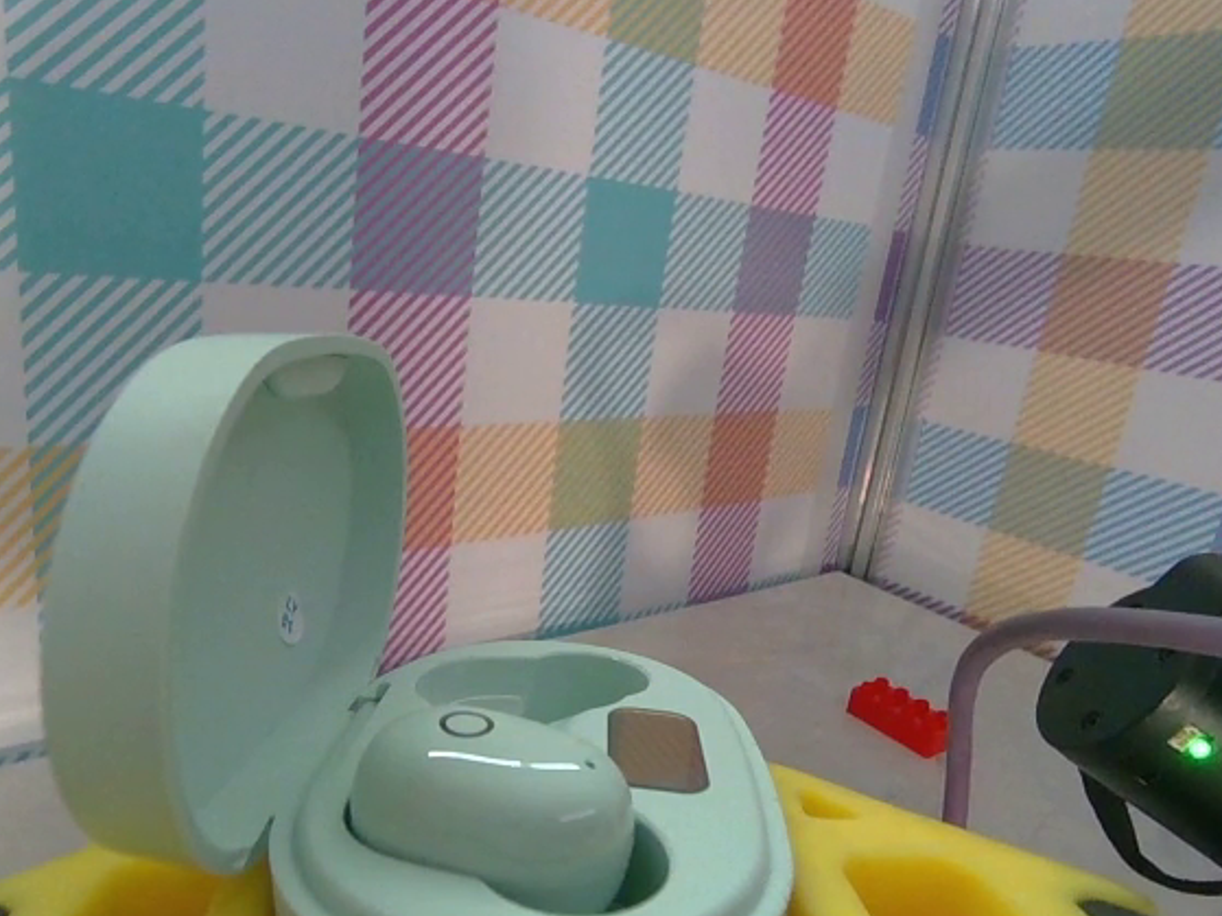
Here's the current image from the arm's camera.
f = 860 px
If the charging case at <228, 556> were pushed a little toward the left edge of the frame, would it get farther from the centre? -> yes
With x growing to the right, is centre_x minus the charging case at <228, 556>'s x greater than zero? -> yes
